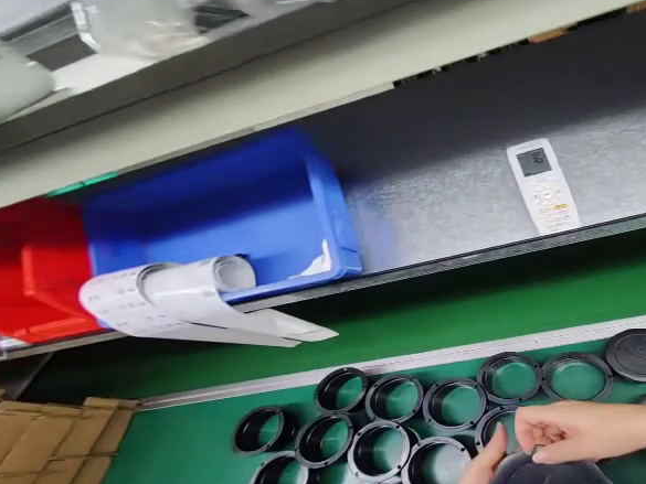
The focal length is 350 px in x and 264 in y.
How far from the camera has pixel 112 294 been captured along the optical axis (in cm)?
60.2

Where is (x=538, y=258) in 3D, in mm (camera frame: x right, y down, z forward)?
(503, 36, 772)

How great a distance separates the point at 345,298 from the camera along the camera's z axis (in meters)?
1.187

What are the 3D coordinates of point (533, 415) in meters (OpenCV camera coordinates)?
(0.181, 0.218, 0.267)

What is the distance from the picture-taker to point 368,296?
112.2cm

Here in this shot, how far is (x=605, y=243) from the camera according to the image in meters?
0.676

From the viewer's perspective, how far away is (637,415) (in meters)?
0.202

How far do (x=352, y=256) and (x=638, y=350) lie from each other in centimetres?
48.6

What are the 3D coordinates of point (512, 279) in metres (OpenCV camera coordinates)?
(0.456, 0.113, 0.823)

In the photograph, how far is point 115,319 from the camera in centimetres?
62.4

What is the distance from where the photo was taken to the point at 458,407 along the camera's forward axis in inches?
24.22

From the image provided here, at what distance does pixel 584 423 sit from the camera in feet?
0.742

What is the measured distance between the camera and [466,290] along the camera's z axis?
0.925m
